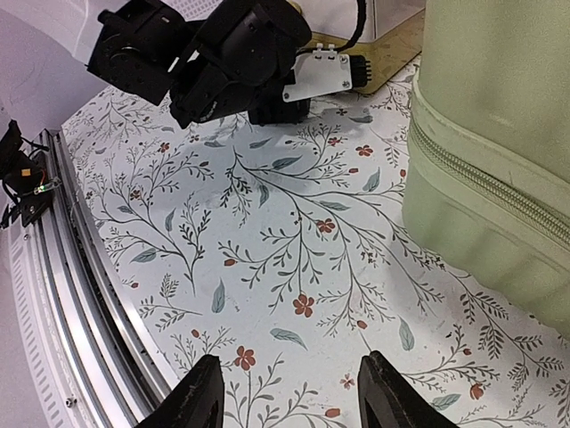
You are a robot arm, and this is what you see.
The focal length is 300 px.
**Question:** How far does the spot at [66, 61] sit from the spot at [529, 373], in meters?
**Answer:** 0.878 m

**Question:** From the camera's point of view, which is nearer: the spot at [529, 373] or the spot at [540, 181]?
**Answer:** The spot at [540, 181]

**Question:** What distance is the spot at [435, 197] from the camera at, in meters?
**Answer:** 0.160 m

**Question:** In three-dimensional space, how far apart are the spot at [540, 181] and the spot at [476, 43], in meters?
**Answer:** 0.061 m

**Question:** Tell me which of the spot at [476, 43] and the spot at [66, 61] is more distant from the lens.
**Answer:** The spot at [66, 61]

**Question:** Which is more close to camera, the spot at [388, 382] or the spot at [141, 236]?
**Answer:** The spot at [388, 382]

